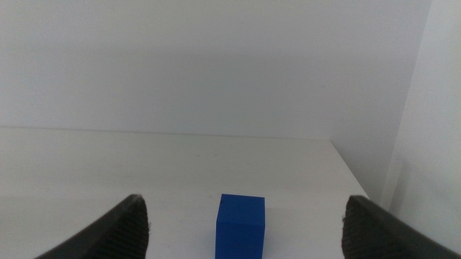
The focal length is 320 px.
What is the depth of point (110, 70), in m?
0.618
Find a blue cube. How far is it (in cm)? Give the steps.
Pixel: (241, 224)
Opposite edges: (216, 226), (264, 227)
Size in the image = sqrt((264 - 216)**2 + (227 - 226)**2) = 48 px
True size ~ 4.8 cm
Depth = focal length * true size / size in the image = 320 * 4.8 / 48 = 32.0 cm
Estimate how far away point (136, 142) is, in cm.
62.0
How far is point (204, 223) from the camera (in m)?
0.406
